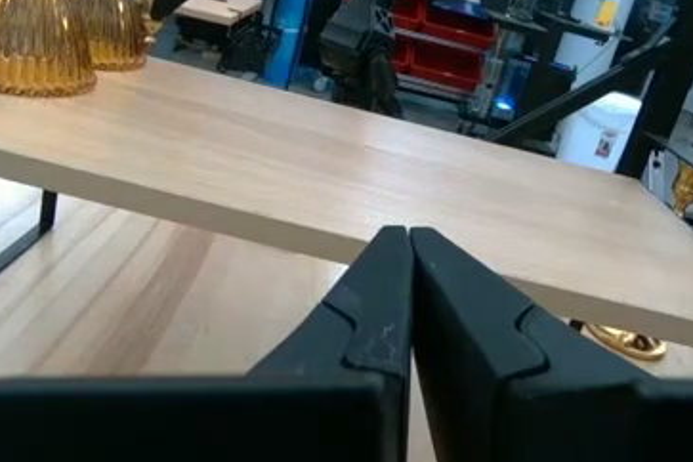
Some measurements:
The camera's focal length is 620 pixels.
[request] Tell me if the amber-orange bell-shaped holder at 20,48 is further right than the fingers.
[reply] No
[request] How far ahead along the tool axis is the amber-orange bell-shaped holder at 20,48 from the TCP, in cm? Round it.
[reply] I'd say 19cm.
